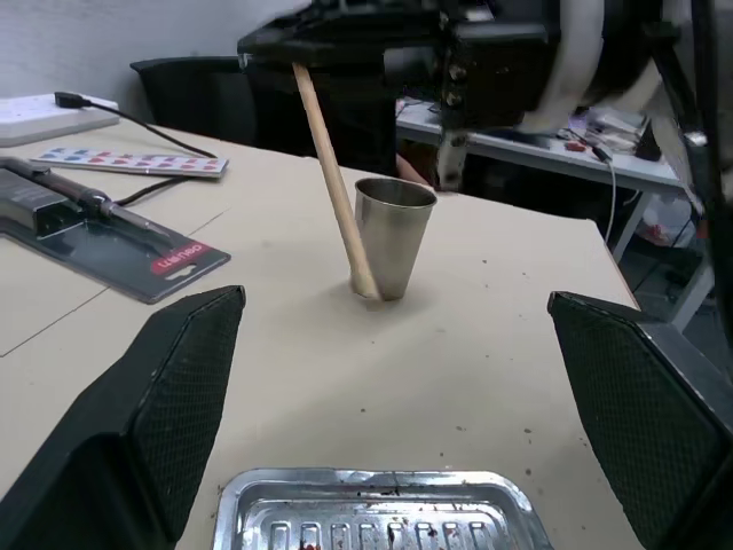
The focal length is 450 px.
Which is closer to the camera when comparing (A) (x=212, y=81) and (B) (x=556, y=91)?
(B) (x=556, y=91)

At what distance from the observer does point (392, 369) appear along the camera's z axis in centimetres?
29.5

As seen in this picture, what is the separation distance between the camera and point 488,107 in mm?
157

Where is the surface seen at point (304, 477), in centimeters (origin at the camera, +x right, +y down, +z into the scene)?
(-2.9, 9.4, 21.0)

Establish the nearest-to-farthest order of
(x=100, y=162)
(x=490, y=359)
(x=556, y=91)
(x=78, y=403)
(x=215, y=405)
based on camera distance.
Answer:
1. (x=78, y=403)
2. (x=215, y=405)
3. (x=556, y=91)
4. (x=490, y=359)
5. (x=100, y=162)

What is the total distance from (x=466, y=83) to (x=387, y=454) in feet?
0.594

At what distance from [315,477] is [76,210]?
322 mm

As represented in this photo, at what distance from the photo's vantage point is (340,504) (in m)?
0.201

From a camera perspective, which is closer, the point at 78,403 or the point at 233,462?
the point at 78,403

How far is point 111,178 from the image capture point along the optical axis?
0.491m

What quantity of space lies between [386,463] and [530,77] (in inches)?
7.36

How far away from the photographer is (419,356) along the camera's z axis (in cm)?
31.2

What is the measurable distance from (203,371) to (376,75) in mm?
129

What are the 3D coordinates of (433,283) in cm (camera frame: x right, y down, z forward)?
(6.1, 0.6, 40.1)

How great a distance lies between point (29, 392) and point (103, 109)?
54.9cm

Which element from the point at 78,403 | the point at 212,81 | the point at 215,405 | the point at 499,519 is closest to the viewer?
the point at 78,403

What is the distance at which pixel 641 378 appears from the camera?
0.070 m

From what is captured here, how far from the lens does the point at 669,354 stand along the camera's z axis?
67mm

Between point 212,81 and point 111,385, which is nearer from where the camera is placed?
point 111,385

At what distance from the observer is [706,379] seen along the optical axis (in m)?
0.063

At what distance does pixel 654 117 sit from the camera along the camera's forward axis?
0.535 feet

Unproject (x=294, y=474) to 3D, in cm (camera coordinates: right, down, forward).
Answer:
(-3.3, 9.3, 21.0)

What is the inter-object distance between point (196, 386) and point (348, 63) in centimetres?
13.1
